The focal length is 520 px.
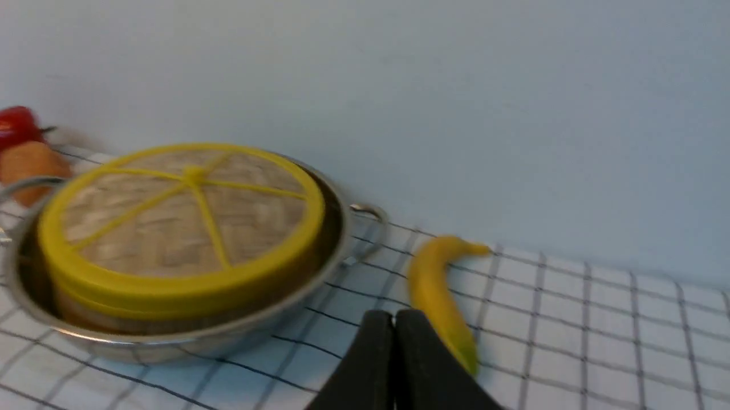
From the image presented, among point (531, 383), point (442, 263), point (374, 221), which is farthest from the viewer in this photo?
point (374, 221)

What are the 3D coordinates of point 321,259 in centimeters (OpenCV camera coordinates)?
(-4.7, 4.0, 44.7)

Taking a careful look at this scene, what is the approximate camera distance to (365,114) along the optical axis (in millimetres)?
552

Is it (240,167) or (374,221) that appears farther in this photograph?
(374,221)

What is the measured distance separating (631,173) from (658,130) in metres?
0.049

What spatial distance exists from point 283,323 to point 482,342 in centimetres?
17.9

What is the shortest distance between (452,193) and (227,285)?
28.7 centimetres

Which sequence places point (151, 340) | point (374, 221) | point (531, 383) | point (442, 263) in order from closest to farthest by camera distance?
1. point (151, 340)
2. point (531, 383)
3. point (442, 263)
4. point (374, 221)

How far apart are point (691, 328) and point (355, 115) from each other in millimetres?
397

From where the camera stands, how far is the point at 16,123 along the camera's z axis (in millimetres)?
592

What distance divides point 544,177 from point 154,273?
1.236ft

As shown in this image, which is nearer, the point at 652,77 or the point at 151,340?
the point at 151,340

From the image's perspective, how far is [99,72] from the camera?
1.947ft

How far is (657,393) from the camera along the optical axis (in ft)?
1.430

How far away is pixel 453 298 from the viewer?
51.0cm

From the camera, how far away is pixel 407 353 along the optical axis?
94mm

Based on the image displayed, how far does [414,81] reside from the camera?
51.7 centimetres

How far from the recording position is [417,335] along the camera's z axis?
0.328ft

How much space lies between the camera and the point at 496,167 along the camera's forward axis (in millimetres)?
542

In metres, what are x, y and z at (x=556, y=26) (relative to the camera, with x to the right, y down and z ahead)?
(0.157, -0.163, 0.452)

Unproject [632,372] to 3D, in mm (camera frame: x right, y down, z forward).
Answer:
(222, 138, 452)

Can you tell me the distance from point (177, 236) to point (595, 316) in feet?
1.284

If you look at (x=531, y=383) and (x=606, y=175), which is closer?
(x=531, y=383)
